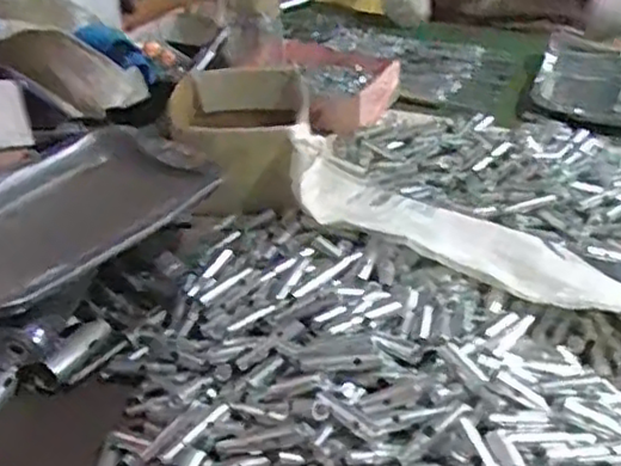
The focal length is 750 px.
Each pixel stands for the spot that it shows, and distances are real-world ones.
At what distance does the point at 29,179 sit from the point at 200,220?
166mm

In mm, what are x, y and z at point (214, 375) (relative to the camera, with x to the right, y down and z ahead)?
(-66, 98, 518)

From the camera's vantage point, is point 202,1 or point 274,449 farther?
point 202,1

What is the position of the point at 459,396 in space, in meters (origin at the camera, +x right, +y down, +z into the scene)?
(0.089, 0.097, 0.455)

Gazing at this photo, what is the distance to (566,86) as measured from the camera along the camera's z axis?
107.1cm

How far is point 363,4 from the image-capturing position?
166.2 cm

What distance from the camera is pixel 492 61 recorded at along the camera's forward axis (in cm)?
111.2

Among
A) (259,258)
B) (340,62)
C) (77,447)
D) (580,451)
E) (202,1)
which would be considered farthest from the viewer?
(202,1)

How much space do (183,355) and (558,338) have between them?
278 millimetres

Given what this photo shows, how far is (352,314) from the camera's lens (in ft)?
1.663

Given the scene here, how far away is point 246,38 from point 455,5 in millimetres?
686

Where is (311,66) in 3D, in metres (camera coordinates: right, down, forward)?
(0.001, -0.226, 1.026)

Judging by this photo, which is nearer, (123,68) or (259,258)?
(259,258)

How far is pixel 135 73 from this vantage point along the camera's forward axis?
765mm

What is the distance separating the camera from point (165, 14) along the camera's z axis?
44.63 inches

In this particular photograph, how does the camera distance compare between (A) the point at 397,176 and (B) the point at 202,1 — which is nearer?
(A) the point at 397,176

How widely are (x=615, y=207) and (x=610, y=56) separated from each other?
489mm

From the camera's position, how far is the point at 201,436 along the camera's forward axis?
471 millimetres

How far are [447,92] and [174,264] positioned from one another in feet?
1.852

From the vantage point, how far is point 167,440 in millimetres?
475

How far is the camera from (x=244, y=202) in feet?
2.492

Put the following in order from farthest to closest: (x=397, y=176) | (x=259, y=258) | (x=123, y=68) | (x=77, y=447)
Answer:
(x=397, y=176) > (x=123, y=68) > (x=259, y=258) > (x=77, y=447)

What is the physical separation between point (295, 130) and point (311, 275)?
127 mm
